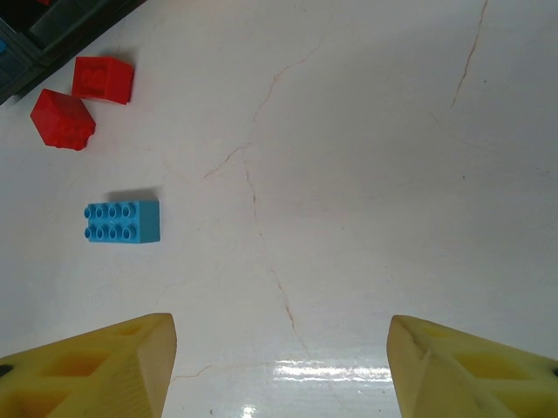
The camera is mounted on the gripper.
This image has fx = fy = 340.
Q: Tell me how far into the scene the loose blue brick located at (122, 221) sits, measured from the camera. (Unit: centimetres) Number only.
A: 25.6
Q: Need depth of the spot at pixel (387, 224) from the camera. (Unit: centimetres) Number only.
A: 17.8
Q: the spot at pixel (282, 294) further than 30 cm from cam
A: No.
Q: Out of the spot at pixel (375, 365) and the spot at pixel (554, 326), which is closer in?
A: spot at pixel (554, 326)
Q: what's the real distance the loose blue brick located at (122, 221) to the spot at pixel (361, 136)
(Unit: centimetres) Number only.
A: 18.3
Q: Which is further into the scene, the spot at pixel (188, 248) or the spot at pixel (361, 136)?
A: spot at pixel (188, 248)
